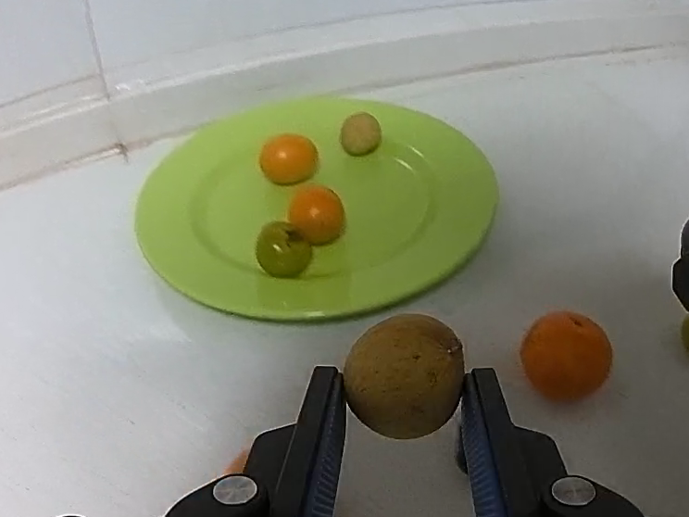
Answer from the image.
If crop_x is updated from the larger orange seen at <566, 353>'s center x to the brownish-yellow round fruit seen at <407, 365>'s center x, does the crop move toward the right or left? left
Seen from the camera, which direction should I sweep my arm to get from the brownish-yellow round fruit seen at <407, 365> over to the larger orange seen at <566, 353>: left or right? right
